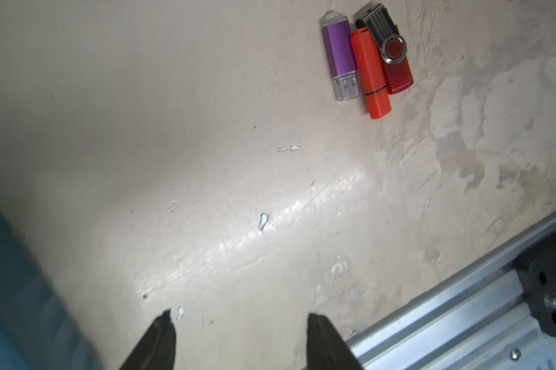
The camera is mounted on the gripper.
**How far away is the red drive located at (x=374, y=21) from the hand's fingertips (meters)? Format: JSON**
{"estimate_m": 0.189}

